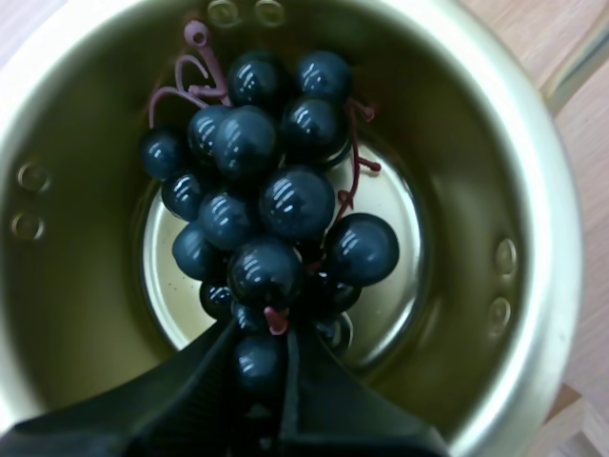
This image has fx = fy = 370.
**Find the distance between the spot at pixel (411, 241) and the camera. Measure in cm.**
It's 14.9 cm away.

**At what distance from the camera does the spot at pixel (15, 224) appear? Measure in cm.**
It's 11.8 cm away.

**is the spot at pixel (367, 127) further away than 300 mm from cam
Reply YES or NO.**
NO

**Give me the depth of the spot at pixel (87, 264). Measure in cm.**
That's 14.2 cm.

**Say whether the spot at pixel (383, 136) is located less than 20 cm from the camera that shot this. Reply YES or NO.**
YES

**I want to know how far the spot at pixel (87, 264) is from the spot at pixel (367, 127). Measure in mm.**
Approximately 123 mm.

